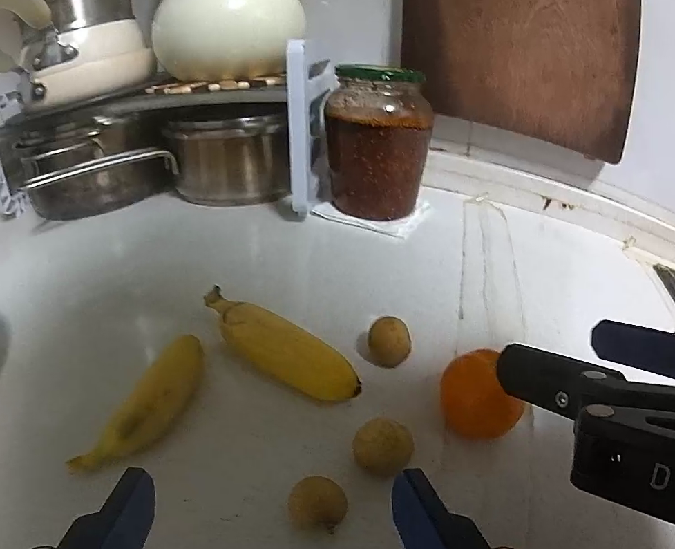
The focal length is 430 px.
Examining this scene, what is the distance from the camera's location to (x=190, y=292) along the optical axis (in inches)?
11.61

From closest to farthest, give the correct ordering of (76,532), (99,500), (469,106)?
(76,532), (99,500), (469,106)

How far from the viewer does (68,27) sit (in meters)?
0.330

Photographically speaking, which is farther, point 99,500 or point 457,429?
point 457,429

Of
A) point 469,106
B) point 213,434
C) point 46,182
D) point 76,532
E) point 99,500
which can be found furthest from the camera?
point 469,106

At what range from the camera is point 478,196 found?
49.8 cm

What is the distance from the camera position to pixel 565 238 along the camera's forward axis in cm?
43.5

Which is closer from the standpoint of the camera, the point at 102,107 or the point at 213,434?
the point at 213,434

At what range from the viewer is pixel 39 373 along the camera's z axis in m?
0.214

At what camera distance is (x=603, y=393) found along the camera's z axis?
0.098m

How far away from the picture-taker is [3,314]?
10.47 inches

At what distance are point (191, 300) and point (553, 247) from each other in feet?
1.170

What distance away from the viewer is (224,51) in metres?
0.354

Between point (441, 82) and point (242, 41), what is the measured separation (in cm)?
21.4

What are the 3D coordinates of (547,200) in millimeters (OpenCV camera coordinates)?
(260, -102, 478)

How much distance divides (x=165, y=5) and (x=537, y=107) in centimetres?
39.4

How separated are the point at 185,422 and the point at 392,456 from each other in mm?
104

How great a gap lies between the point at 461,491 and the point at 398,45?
18.16 inches

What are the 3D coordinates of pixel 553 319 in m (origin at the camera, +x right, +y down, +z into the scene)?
(0.168, 0.026, 0.297)

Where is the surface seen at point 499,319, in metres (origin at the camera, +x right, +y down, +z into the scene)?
(0.118, 0.027, 0.291)

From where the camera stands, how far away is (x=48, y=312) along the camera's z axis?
0.886ft

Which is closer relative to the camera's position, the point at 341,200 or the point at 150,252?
the point at 150,252

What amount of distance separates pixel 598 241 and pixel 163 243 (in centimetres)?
47.9
